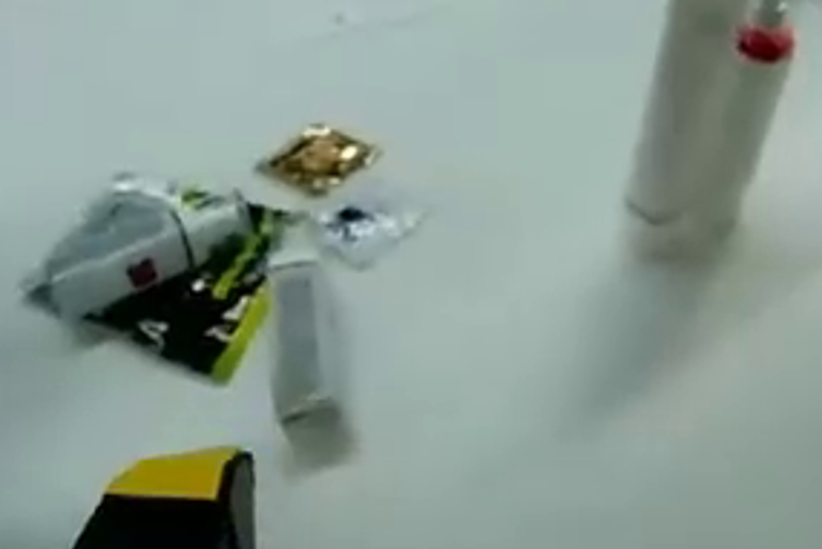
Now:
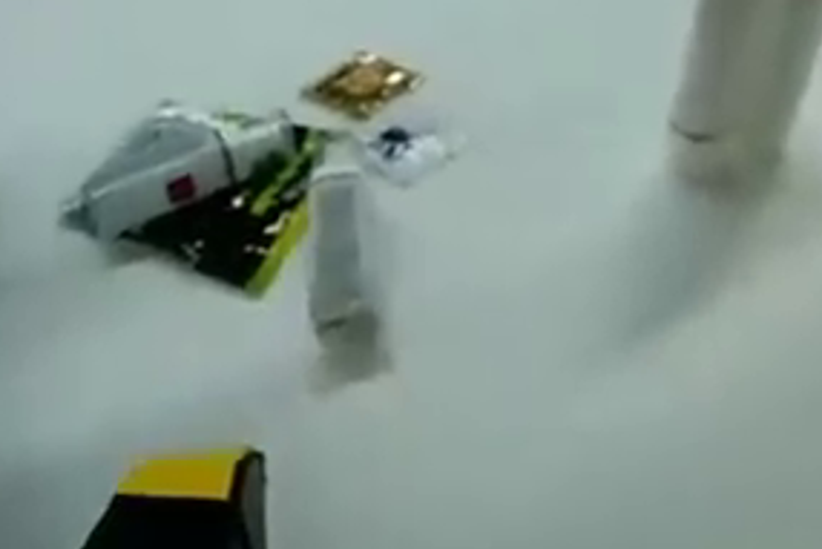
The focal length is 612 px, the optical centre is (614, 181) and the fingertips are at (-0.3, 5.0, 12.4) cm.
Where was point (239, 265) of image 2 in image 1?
[203, 352]
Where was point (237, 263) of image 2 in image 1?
[200, 349]
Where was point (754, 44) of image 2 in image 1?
[708, 120]
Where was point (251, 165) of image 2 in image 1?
[209, 249]
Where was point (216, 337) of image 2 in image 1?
[184, 418]
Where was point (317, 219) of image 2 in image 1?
[277, 310]
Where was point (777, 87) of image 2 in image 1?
[731, 161]
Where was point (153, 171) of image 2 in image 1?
[112, 256]
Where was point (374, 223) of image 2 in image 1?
[333, 309]
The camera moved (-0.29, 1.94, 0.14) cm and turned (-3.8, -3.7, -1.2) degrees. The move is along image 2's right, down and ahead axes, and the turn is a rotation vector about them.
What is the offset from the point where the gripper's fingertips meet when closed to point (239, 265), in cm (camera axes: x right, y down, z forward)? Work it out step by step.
In image 1: (203, 352)
Lens distortion: too large to triangulate
Estimated depth ≈ 24.7 cm
Right of the camera ≈ -17.6 cm
Down from the camera ≈ 4.0 cm
Offset = (right, down, depth) − fingertips = (-17.6, 4.0, 24.7) − (-0.3, 5.0, 12.4) = (-17.3, -1.0, 12.3) cm
Would closing now pinch that exact spot? no
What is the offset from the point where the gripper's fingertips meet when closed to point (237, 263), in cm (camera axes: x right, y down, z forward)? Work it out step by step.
In image 1: (200, 349)
Lens distortion: too large to triangulate
Estimated depth ≈ 24.8 cm
Right of the camera ≈ -17.8 cm
Down from the camera ≈ 3.9 cm
Offset = (right, down, depth) − fingertips = (-17.8, 3.9, 24.8) − (-0.3, 5.0, 12.4) = (-17.5, -1.1, 12.4) cm
Would closing now pinch that exact spot? no
